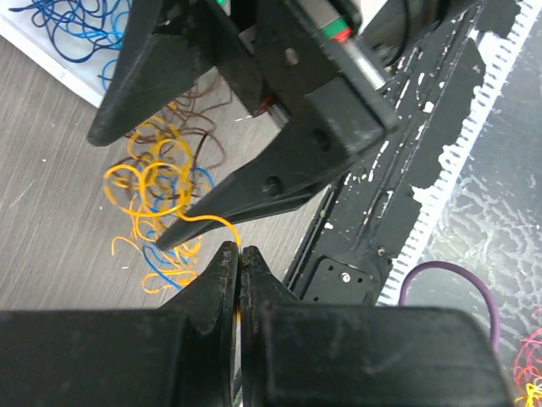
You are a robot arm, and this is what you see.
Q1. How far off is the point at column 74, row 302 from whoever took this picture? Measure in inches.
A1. 14.9in.

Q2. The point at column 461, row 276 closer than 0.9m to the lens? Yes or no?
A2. Yes.

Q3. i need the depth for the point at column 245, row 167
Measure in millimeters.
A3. 140mm.

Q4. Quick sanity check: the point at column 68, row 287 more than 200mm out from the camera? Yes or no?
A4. Yes.

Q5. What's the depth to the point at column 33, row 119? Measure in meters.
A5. 0.347m.

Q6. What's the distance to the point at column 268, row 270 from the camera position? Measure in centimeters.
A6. 10.9cm.

